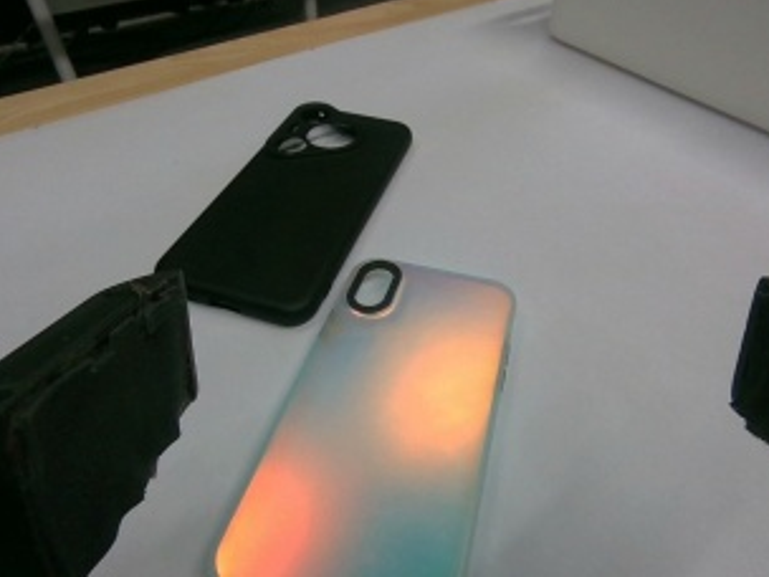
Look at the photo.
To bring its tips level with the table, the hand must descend 104 mm.
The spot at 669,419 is 0 mm above the table.
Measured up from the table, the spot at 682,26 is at 47 mm.
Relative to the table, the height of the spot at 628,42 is 23 mm.
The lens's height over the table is 184 mm.
